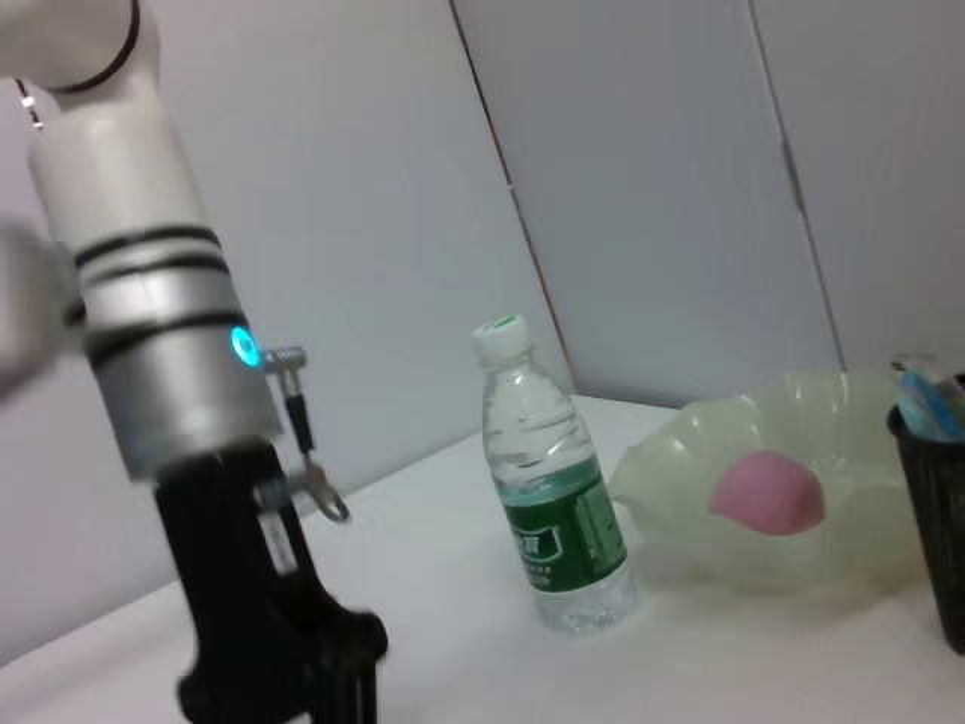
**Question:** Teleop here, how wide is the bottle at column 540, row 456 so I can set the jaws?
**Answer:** about 6 centimetres

